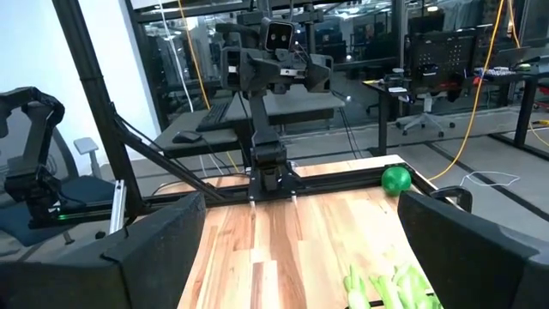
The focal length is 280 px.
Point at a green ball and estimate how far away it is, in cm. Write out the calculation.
Location: (395, 177)
Edge pixels: (383, 187), (409, 172)
Span in the image = sqrt((409 - 383)**2 + (187 - 172)**2) = 30 px
Actual span ~ 7.0 cm
Depth = focal length * actual span / span in the image = 280 * 7.0 / 30 = 65.3 cm
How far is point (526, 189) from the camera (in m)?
2.065
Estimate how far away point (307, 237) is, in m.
0.565
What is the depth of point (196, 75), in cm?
348.4
